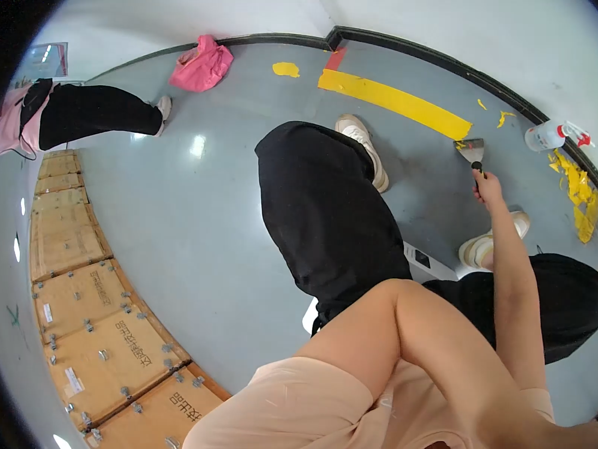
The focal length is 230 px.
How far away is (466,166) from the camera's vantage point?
515 millimetres

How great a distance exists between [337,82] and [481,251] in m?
0.682

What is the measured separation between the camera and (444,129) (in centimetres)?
52.6

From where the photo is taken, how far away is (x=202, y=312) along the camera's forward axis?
1.297 meters

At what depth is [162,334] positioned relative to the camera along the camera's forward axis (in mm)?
1561

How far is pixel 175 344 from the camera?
1.556m

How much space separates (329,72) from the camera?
25.79 inches

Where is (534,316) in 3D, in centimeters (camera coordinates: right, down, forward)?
(31.7, 12.1, 16.7)

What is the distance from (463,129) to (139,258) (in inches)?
89.62

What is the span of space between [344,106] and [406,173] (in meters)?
0.286

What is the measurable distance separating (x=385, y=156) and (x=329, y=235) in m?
0.462

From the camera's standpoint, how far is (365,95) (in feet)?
2.031

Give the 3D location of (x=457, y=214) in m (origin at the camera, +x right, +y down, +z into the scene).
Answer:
(0.456, -0.038, 0.552)

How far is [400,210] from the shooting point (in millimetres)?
625

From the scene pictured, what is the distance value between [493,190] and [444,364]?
1.424 feet

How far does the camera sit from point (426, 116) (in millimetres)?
546

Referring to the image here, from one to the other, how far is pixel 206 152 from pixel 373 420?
1125 mm

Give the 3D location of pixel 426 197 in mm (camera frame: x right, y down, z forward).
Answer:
(364, -82, 587)
